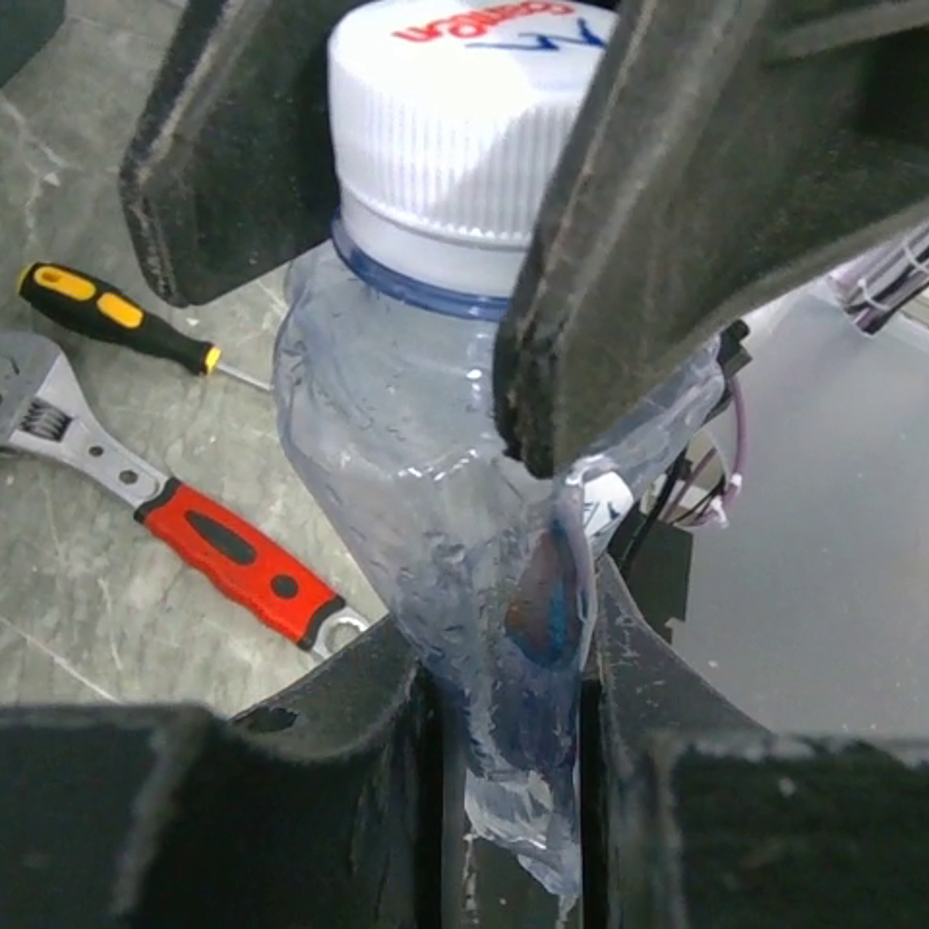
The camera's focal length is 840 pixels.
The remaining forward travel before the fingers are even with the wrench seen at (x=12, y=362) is 8.6 in.
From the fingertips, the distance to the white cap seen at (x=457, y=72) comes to 3.8 in.
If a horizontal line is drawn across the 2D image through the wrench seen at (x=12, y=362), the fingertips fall below it.
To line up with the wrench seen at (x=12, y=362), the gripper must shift left.
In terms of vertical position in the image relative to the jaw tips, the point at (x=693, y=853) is further down.
